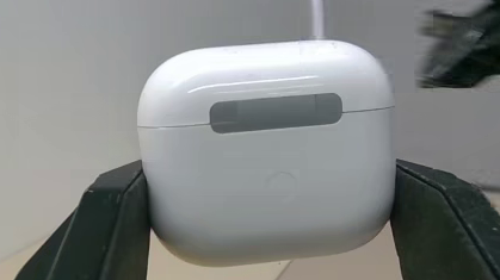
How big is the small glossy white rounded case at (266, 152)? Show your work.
Actual size ≈ 4.8 cm
Edges: (142, 162), (392, 143)
Apparent size = √((392 − 142)² + (162 − 143)²) = 251 px
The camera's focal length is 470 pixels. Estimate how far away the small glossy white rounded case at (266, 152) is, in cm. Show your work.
Depth = focal length × actual size ÷ apparent size = 470 × 4.8 ÷ 251 = 9.0 cm
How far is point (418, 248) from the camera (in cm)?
8.4
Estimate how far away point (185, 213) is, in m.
0.09
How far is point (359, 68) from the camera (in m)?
0.09
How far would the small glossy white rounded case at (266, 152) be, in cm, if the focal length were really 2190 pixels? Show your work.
Depth = focal length × actual size ÷ apparent size = 2190 × 4.8 ÷ 251 = 41.9 cm
